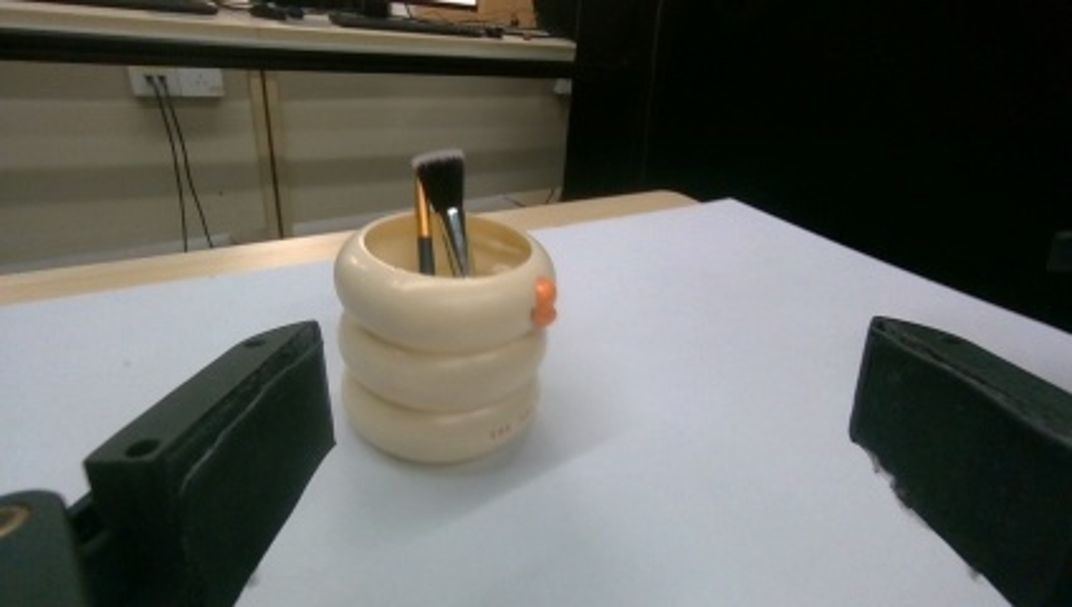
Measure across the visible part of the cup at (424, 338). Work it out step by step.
Actual size ≈ 9.4 cm
Edge pixels: (340, 338), (544, 338)
Size in the image = 544 - 340 = 204 px
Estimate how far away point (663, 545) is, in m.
0.24
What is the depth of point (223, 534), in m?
0.06
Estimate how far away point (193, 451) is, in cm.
5.9
